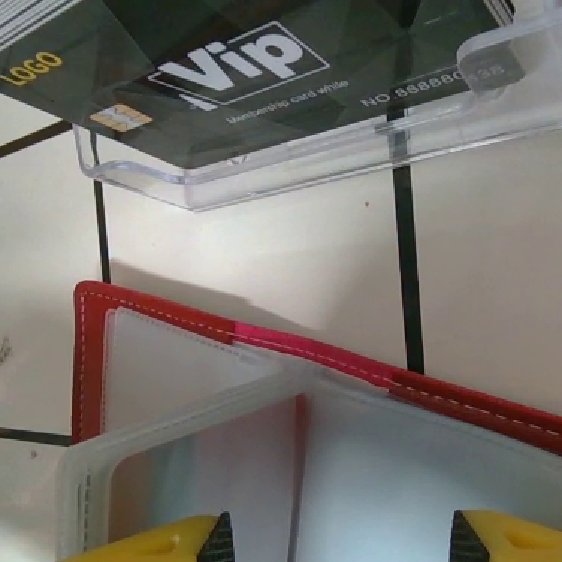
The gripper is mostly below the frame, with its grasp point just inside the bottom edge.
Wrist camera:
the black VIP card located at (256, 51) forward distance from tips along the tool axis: 37 millimetres
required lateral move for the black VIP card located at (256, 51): Left
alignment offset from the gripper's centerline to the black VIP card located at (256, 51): Left by 14 millimetres, up by 70 millimetres
